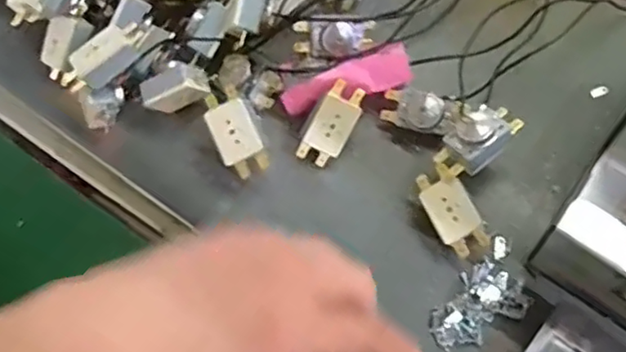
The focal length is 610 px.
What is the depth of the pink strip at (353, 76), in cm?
42.8
